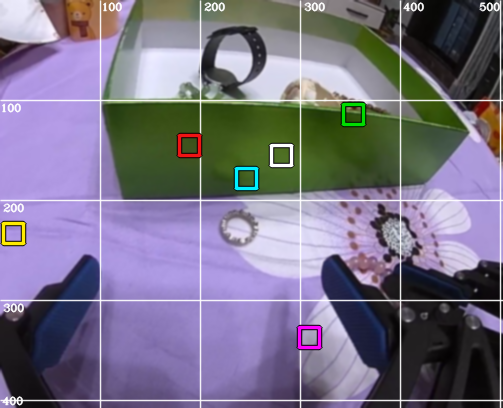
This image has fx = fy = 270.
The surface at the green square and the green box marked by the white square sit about 0.05m from each other.
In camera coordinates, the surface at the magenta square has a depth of 0.14m.
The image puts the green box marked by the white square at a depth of 0.15m.
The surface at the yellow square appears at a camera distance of 0.12m.
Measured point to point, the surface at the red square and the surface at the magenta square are 0.12m apart.
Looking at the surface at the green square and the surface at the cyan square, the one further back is the surface at the cyan square.
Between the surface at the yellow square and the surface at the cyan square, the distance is 0.15m.
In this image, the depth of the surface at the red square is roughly 0.13m.
